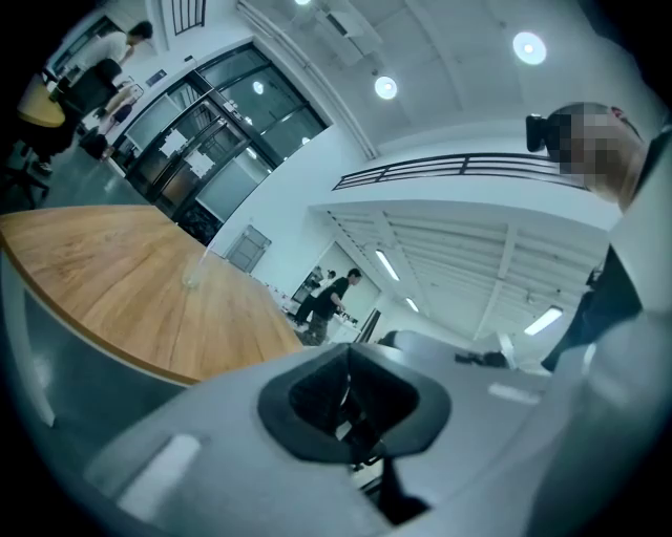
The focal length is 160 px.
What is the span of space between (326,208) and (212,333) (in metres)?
3.031

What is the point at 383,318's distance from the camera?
17.699ft

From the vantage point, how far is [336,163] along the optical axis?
10.922ft

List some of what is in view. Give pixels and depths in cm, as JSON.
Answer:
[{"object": "cup", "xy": [193, 276], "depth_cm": 46.1}]

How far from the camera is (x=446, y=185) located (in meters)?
1.353

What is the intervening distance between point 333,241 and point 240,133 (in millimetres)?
3183

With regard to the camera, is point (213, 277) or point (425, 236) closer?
point (213, 277)

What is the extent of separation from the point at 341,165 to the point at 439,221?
9.108ft

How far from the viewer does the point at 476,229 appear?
4.644ft

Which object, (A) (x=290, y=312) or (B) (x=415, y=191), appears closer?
(B) (x=415, y=191)

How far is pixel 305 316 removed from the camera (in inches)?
143.79

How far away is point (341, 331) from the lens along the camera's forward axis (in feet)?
12.211

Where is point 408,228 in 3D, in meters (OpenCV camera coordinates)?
(1.072, -0.599, 2.260)

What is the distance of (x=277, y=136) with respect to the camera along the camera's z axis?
2706 mm

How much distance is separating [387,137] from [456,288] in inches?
142.19

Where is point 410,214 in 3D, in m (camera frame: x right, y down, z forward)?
(0.983, -0.730, 2.015)

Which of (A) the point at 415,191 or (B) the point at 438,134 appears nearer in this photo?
(A) the point at 415,191

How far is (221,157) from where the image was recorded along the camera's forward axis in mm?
2269
